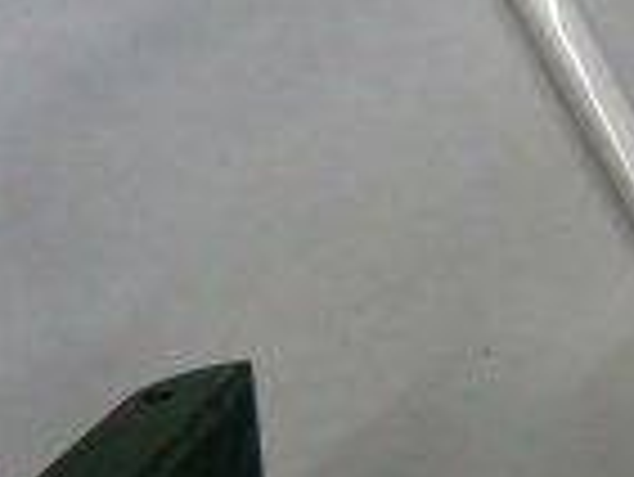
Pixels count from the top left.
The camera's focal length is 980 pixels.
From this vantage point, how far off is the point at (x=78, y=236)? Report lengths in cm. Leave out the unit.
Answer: 14.0
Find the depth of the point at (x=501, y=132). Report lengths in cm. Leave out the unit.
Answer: 13.9
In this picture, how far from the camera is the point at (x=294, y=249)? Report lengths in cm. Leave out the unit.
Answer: 13.7
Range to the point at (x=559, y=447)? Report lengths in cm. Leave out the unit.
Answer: 12.7
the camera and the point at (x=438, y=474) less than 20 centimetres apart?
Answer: yes
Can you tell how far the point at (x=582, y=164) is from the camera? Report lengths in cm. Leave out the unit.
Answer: 13.7
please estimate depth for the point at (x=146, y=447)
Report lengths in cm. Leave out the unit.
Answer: 8.1
